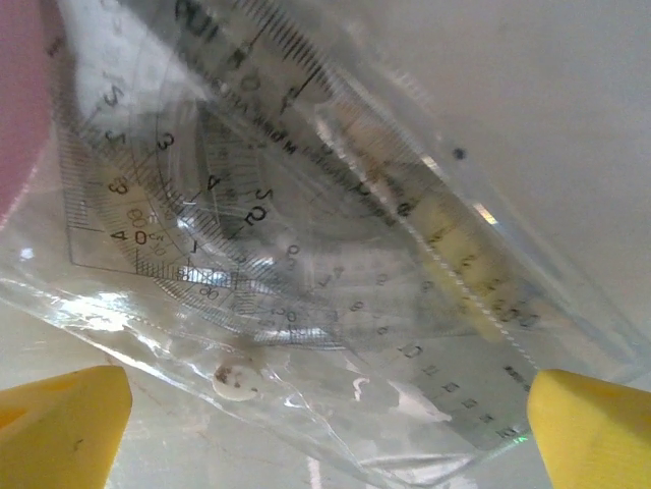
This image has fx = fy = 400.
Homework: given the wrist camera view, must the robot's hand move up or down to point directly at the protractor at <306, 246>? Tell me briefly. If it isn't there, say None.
Needs to go up.
